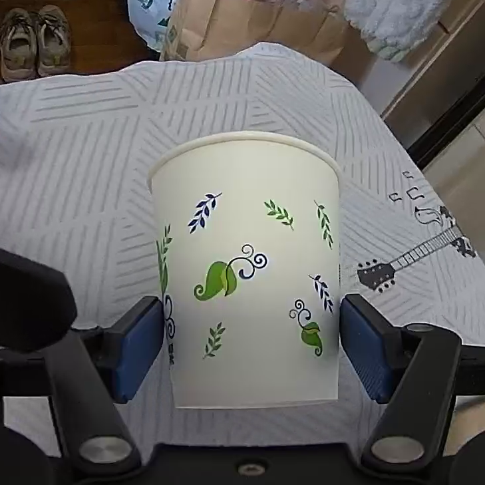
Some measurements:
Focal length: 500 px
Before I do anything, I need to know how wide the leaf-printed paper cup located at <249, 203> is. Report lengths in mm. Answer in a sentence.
The leaf-printed paper cup located at <249, 203> is approximately 52 mm in width.
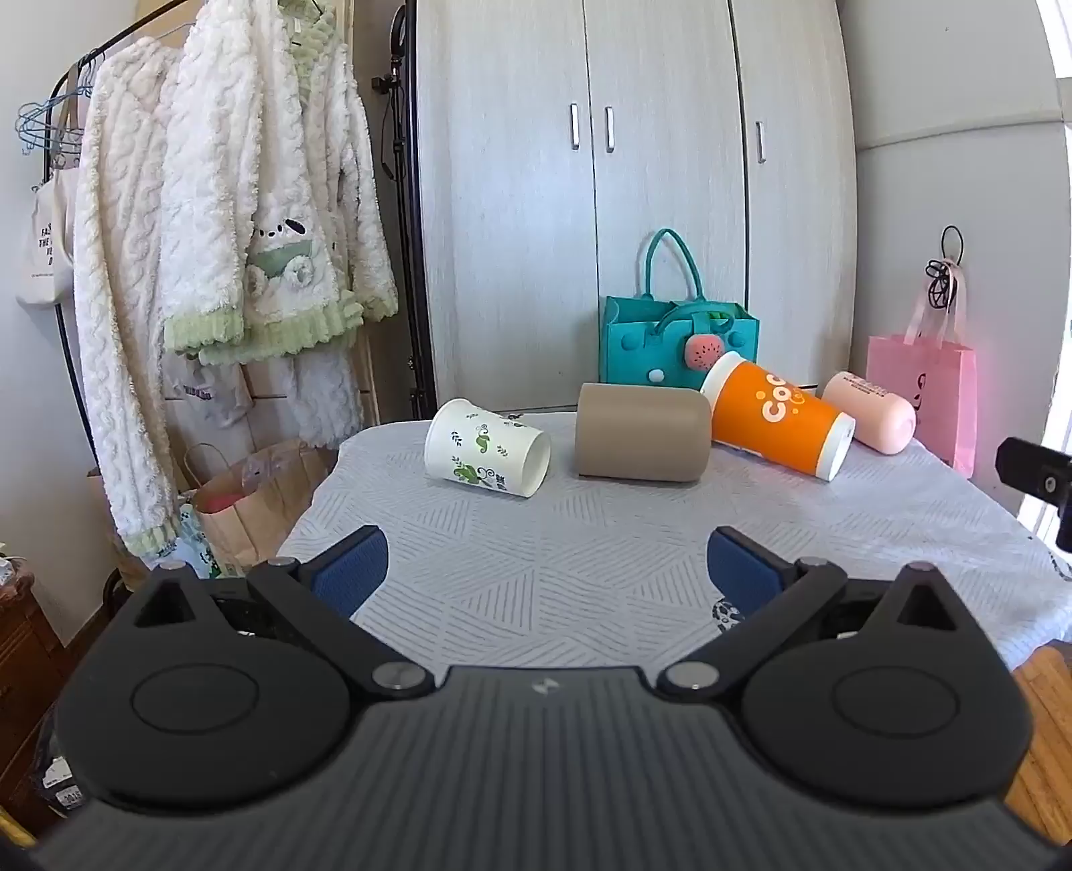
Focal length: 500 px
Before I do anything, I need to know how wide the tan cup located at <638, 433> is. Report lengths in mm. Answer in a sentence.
The tan cup located at <638, 433> is approximately 73 mm in width.
